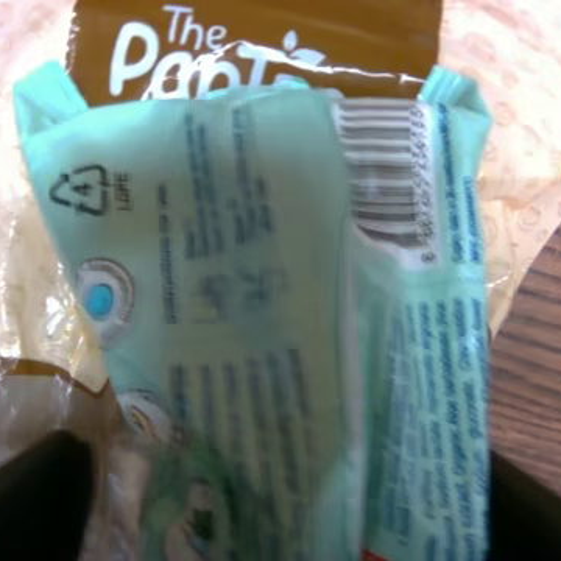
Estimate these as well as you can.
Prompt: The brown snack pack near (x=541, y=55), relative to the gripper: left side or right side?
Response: right

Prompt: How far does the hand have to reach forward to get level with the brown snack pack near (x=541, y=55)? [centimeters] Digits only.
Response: 4.7

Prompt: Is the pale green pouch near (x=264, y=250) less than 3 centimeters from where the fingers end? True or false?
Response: false

